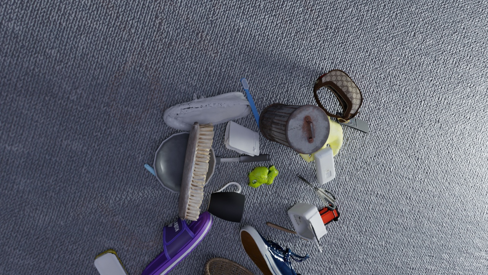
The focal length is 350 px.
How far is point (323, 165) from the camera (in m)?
1.106
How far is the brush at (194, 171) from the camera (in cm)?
94.8
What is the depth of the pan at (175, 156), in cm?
103.3
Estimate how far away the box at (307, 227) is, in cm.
106.9
